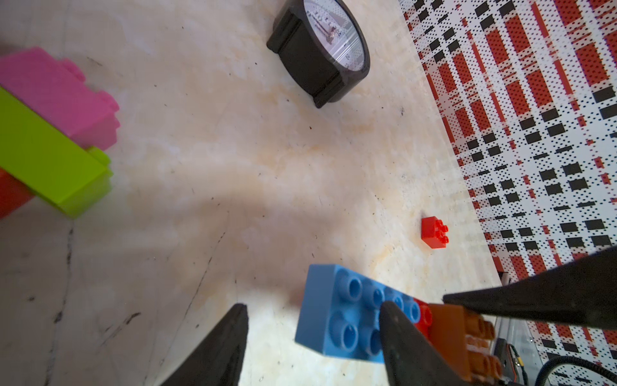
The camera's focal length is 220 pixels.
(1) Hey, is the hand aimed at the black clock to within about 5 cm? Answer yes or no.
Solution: No.
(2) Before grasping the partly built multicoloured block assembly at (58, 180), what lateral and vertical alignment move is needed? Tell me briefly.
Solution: Adjust 9.3 cm to the left and 5.5 cm up.
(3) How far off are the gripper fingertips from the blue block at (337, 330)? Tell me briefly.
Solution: 1.5 cm from the fingertips.
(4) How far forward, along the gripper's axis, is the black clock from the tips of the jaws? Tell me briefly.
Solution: 16.7 cm forward.
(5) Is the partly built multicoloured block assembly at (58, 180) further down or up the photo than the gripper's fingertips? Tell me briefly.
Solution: In the photo, the partly built multicoloured block assembly at (58, 180) appears further up.
